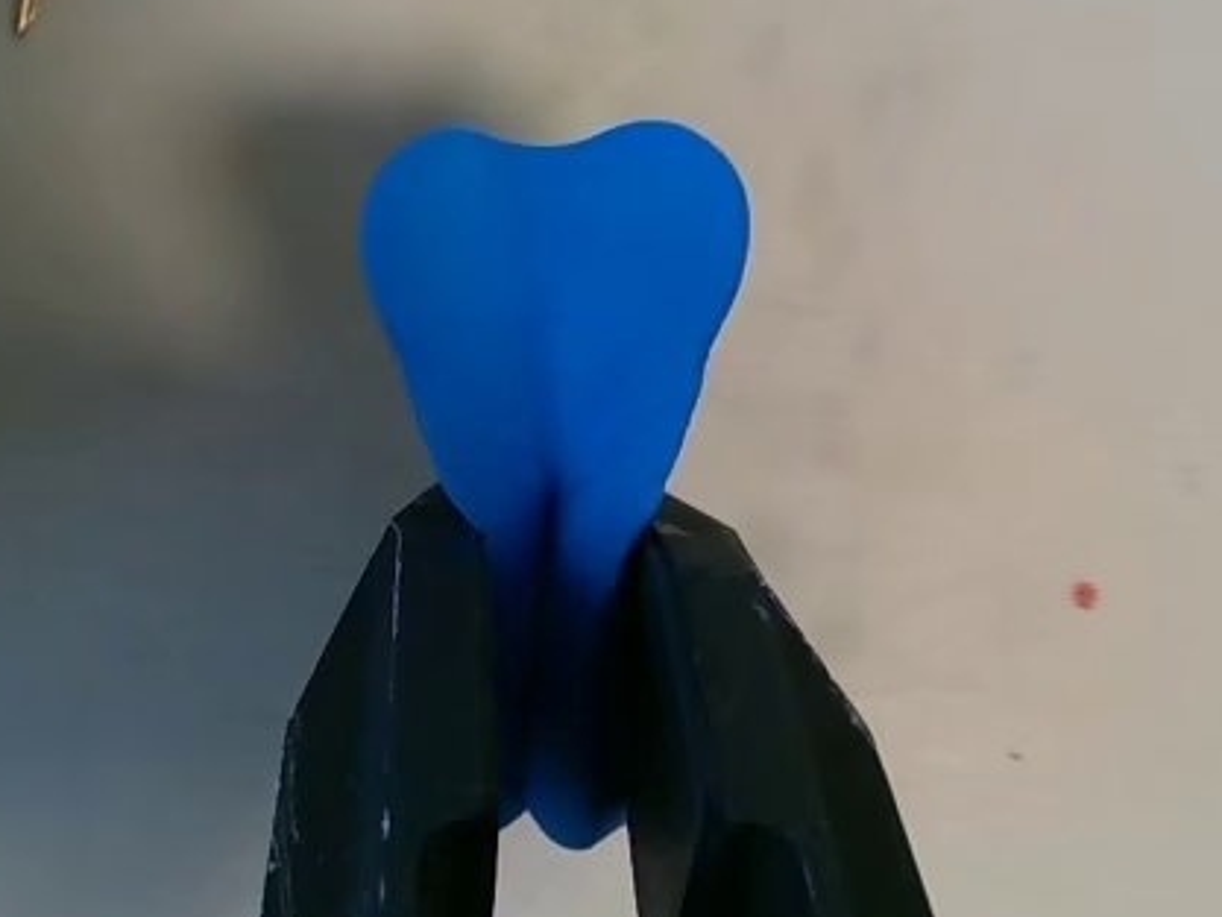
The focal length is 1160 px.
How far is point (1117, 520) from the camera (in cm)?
14.8
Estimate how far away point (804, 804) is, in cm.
8.2
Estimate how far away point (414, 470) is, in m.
0.153
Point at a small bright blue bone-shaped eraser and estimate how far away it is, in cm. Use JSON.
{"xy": [561, 314], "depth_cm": 10.3}
